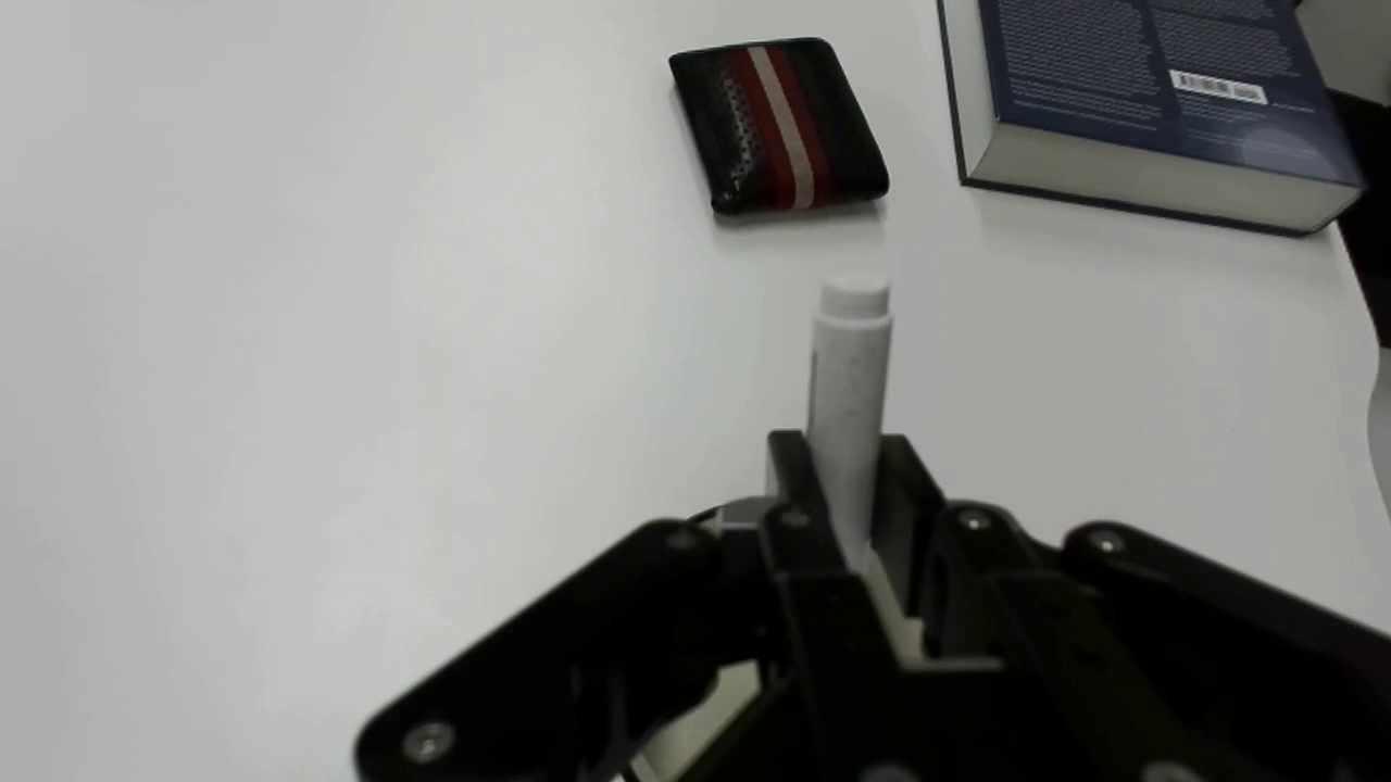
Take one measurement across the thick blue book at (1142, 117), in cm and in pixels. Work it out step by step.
Physical size ≈ 20.8 cm
Endpoints: (953, 117), (1336, 117)
Size in the image = 1336 - 953 = 383 px
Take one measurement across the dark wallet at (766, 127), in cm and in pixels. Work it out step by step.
Physical size ≈ 8.7 cm
Endpoints: (694, 139), (861, 112)
Size in the image = √((861 - 694)² + (139 - 112)²) = 169 px
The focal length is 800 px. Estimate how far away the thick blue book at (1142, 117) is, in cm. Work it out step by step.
Distance = focal length × physical size / size in the image = 800 × 20.8 / 383 = 43.4 cm
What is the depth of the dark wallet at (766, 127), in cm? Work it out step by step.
Distance = focal length × physical size / size in the image = 800 × 8.7 / 169 = 41.2 cm
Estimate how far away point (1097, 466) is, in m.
0.365
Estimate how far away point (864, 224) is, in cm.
40.8
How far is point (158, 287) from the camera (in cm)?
32.9
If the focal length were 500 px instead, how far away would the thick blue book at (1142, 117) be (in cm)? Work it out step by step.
Distance = focal length × physical size / size in the image = 500 × 20.8 / 383 = 27.2 cm
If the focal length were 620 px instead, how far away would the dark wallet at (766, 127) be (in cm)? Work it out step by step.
Distance = focal length × physical size / size in the image = 620 × 8.7 / 169 = 31.9 cm
